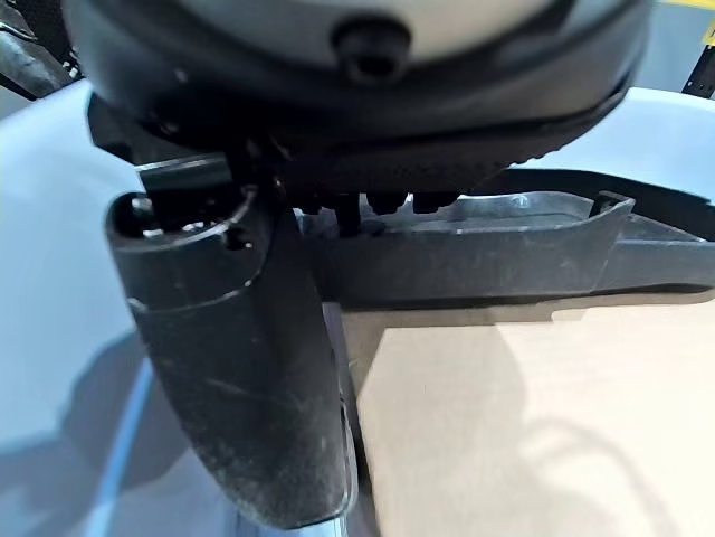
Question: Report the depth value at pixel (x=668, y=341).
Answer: I'd estimate 4.8in.

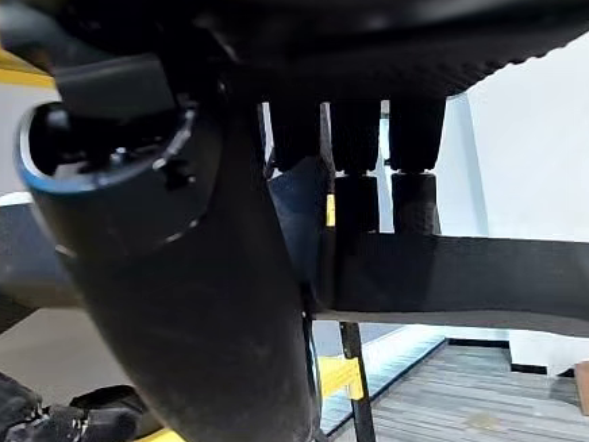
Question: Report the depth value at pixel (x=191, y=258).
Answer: I'd estimate 2.5in.

